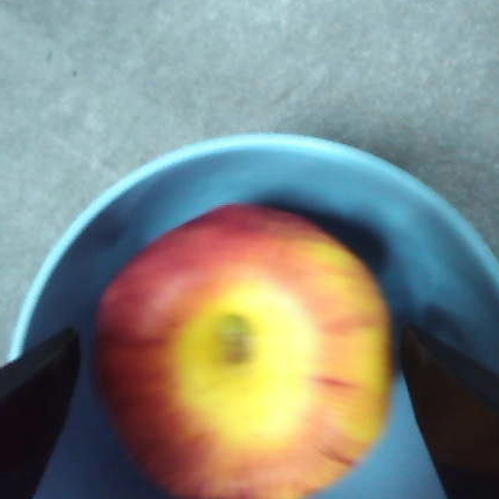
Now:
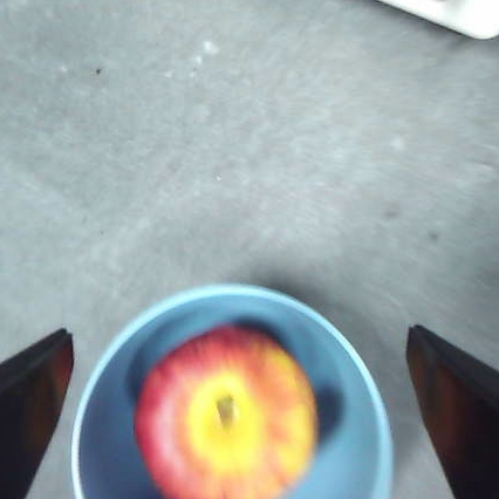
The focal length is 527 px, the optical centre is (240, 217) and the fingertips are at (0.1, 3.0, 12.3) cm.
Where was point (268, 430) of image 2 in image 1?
[309, 374]
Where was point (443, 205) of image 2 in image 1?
out of view
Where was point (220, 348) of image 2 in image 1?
[232, 238]
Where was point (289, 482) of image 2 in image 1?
[353, 455]
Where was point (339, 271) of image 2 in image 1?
[427, 132]
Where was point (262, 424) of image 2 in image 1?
[299, 365]
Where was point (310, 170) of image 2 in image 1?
out of view
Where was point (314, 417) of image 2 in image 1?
[389, 346]
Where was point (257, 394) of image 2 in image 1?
[289, 315]
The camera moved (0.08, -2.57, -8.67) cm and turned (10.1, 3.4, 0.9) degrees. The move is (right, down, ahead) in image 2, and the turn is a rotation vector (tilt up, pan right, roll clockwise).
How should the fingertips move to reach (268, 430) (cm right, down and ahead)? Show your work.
Same point in image 1: (309, 374)
Lens distortion: small
Without the rotation = (309, 374) rotated by (-10.1, -3.4, -0.9) degrees = (285, 480)
Shift in y = 480 - 430 = 50 px
Pixels from centre = 480 - 217 = 263 px
Depth = (focal length * move down - pixels from centre * move ahead) / shift = (527 * (-2.57) - 263 * (-8.67)) / 50 = (-1354.39 - (-2280.21)) / 50 = 925.82 / 50 = 18.5 cm
Right of the camera = (x - centre x) * depth / focal length = (268 - 240) * 18.5 / 527 = 1.0 cm
Down from the camera = (y - centre y) * depth / focal length = (430 - 217) * 18.5 / 527 = 7.5 cm
Offset = (right, down, depth) - fingertips = (1.0, 7.5, 18.5) - (0.1, 3.0, 12.3) = (0.9, 4.5, 6.2) cm
If I closed now, would that point be between the fingertips? no
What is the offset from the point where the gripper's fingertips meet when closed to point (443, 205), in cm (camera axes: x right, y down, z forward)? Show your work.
Same point in image 1: out of view, so can't triangulate
Depth ~ 27.9 cm
Right of the camera = (x - centre x) * depth / focal length = (443 - 240) * 27.9 / 527 = 10.7 cm
Down from the camera = (y - centre y) * depth / focal length = (205 - 217) * 27.9 / 527 = -0.6 cm
Offset = (right, down, depth) - fingertips = (10.7, -0.6, 27.9) - (0.1, 3.0, 12.3) = (10.6, -3.6, 15.6) cm
If I closed now, would that point be between the fingertips? no
